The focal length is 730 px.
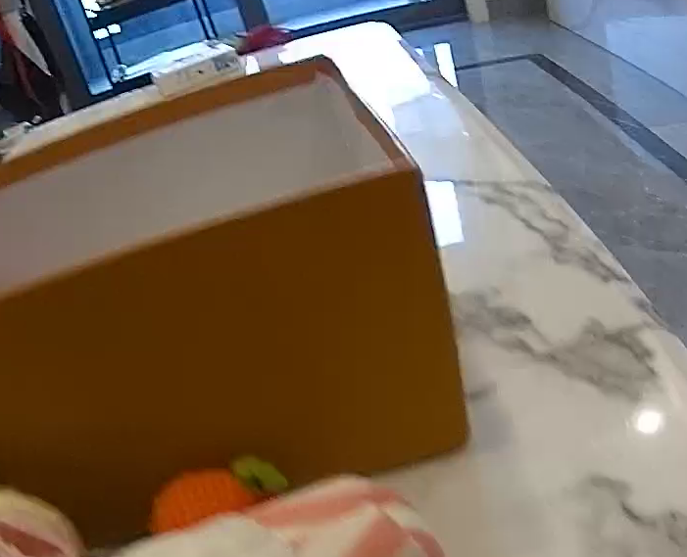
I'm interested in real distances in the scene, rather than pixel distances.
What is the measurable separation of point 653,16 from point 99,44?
202.5 cm

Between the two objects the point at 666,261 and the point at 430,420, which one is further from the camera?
the point at 666,261

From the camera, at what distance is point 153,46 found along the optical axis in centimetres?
285.4

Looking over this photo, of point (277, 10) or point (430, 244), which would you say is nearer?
point (430, 244)

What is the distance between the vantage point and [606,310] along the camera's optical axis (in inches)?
13.11

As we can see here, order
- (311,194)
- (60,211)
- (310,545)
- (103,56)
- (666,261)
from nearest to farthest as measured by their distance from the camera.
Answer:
(310,545), (311,194), (60,211), (666,261), (103,56)

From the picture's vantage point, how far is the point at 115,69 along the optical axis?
277.5cm

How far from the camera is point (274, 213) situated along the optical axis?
218 millimetres

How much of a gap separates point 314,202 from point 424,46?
253.6 centimetres

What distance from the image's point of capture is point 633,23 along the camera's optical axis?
6.137ft

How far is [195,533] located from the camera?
0.573 ft

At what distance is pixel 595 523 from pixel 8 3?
7.187 feet

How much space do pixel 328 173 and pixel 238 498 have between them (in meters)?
0.239

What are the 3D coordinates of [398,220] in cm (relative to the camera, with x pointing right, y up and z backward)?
(1.7, 1.8, -22.5)

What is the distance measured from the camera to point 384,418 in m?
0.260

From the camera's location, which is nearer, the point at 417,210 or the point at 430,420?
the point at 417,210

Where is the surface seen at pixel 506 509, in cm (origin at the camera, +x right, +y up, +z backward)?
(5.8, -7.9, -24.5)

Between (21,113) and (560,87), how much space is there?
1.506 meters

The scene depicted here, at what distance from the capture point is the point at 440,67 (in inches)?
90.14

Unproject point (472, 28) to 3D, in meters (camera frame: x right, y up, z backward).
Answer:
(0.498, 0.969, -2.680)

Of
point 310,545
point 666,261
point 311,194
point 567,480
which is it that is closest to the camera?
point 310,545

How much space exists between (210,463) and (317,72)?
23.8 cm

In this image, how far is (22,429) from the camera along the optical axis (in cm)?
23.7
